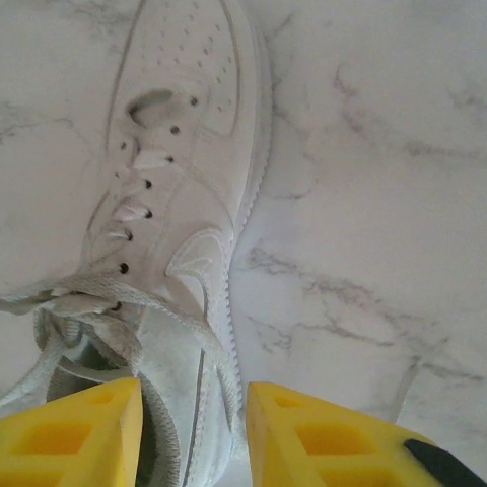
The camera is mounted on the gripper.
From the fingertips, the distance to the sneaker at 142,311 comes to 6 cm.
